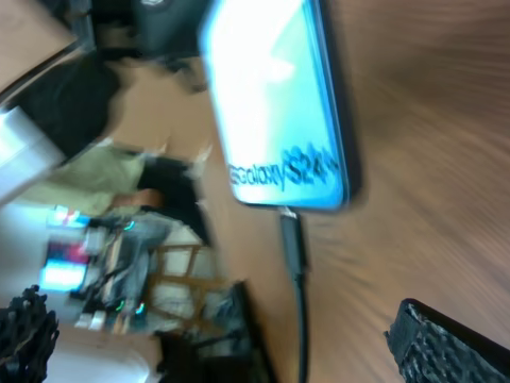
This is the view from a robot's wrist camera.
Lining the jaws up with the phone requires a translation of one centimetre right and six centimetres up.
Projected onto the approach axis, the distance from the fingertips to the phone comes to four centimetres.
